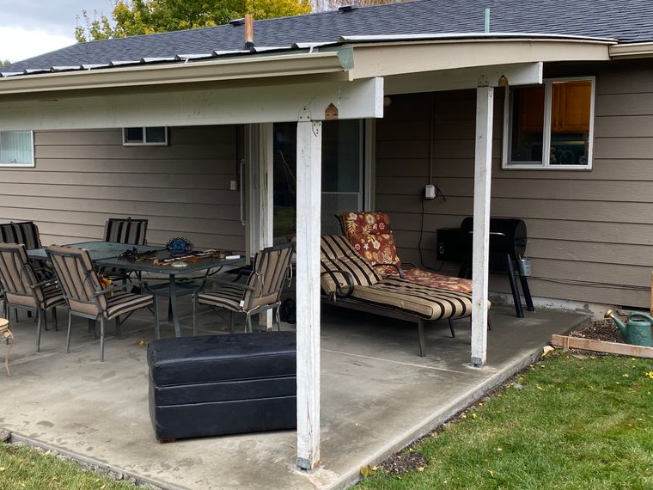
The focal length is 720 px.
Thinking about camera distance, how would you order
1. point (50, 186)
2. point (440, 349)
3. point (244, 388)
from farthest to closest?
point (50, 186) → point (440, 349) → point (244, 388)

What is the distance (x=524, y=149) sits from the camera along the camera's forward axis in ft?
24.1

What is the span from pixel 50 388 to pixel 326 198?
167 inches

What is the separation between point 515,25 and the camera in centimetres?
742

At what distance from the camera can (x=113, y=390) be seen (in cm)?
478

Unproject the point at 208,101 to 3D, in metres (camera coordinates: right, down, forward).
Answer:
(-0.61, -0.75, 3.69)

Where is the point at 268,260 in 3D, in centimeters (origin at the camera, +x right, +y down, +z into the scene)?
(-46, 12, 562)

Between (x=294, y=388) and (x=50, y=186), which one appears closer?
(x=294, y=388)

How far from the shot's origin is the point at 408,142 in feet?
25.9

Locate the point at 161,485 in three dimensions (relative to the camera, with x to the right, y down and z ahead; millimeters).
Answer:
(-808, 1174, 3436)

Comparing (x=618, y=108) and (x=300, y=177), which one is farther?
(x=618, y=108)

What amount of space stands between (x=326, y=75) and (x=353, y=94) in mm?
186

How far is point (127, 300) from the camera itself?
567 centimetres

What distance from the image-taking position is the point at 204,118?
3.73m

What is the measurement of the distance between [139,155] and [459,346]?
5.44 meters

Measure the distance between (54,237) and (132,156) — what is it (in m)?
2.10

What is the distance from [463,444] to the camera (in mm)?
4084

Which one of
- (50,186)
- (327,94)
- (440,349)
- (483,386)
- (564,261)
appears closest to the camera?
(327,94)

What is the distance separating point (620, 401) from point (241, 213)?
510 centimetres

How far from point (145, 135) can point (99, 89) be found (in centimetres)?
569

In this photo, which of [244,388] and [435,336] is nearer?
[244,388]

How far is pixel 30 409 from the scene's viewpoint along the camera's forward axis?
4404 millimetres

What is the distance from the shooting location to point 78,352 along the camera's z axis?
5714 millimetres
